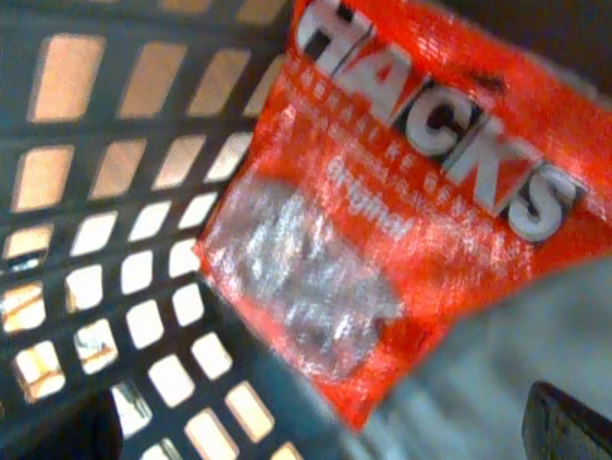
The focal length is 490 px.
The actual distance between the spot at <165, 95> and the spot at <436, 185> is close to 3.1 inches.
The distance of the spot at <60, 343> from the spot at <466, 240> is about 6.4 inches.
The camera sees the spot at <466, 240> at a depth of 5.2 inches.
The spot at <448, 429> has a depth from the camera of 7.4 inches.
